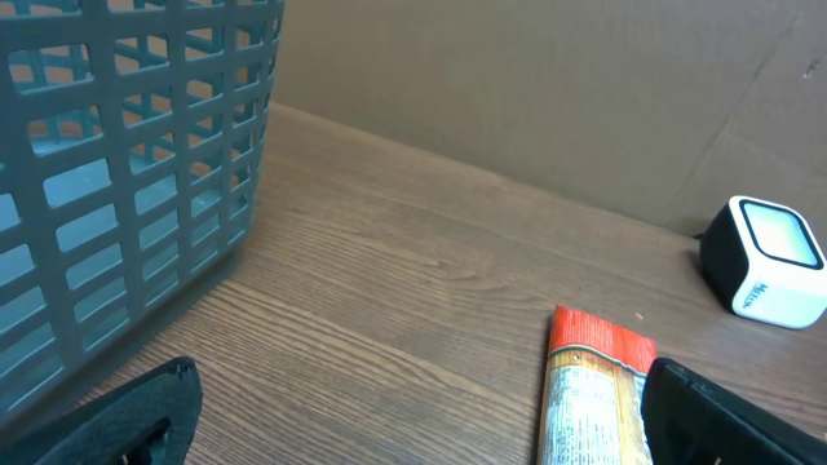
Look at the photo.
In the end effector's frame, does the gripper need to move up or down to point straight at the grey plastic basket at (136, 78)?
up
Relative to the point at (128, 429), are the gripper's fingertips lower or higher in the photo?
higher
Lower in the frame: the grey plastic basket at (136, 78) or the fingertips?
the fingertips
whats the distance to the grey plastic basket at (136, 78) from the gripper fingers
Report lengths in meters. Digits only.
0.167
